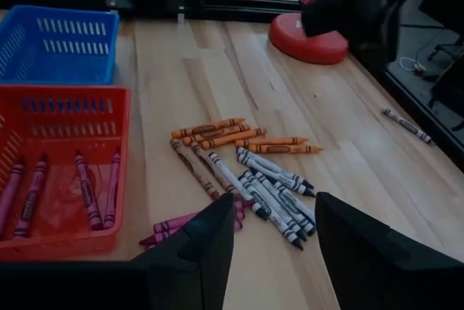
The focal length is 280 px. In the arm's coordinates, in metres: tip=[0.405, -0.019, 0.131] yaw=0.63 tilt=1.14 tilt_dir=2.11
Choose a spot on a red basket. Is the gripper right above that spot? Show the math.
Red basket: at (33, 120)
Spot straight below the gripper: (230, 308)
Error right in the picture ≈ -0.197 m
Error up in the picture ≈ 0.141 m
Picture right, in the arm's axes = (cos(yaw), sin(yaw)) = (cos(0.63), sin(0.63)) = (0.808, 0.589)
Picture up, in the arm's axes = (-sin(yaw), cos(yaw)) = (-0.589, 0.808)
Move = error right * picture right + error up * picture up = -0.197 * (0.808, 0.589) + 0.141 * (-0.589, 0.808) = (-0.242, -0.002) m
Target = tip + move = (0.405, -0.019) + (-0.242, -0.002) = (0.163, -0.021) m
Length of the move = sqrt((-0.242)^2 + (-0.002)^2) = 0.242 m
Lined up (within 0.02 m)? 0.242 >= 0.02, so no
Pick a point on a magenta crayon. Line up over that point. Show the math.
Magenta crayon: at (17, 170)
Spot straight below the gripper: (230, 308)
Error right in the picture ≈ -0.191 m
Error up in the picture ≈ 0.094 m
Picture right, in the arm's axes = (cos(yaw), sin(yaw)) = (cos(0.63), sin(0.63)) = (0.808, 0.589)
Picture up, in the arm's axes = (-sin(yaw), cos(yaw)) = (-0.589, 0.808)
Move = error right * picture right + error up * picture up = -0.191 * (0.808, 0.589) + 0.094 * (-0.589, 0.808) = (-0.210, -0.037) m
Target = tip + move = (0.405, -0.019) + (-0.210, -0.037) = (0.195, -0.056) m
Length of the move = sqrt((-0.210)^2 + (-0.037)^2) = 0.213 m
Lined up to begin with (within 0.02 m)? 0.213 >= 0.02, so no
